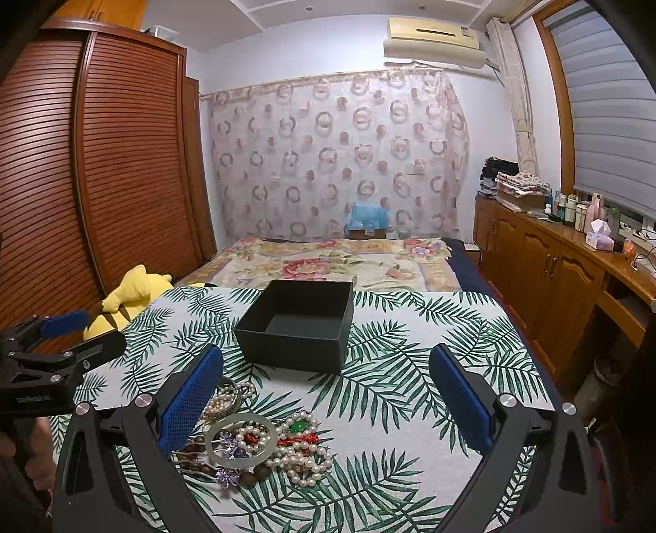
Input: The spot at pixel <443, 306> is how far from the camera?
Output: around 38.1 cm
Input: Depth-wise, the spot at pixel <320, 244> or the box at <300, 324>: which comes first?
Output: the box at <300, 324>
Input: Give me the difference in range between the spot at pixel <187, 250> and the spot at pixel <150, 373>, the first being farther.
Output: around 102.1 cm
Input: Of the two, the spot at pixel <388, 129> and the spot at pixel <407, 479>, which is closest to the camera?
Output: the spot at pixel <407, 479>
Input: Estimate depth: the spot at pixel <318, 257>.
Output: around 138.8 cm
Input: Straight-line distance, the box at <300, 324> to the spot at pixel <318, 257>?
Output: around 102.5 cm
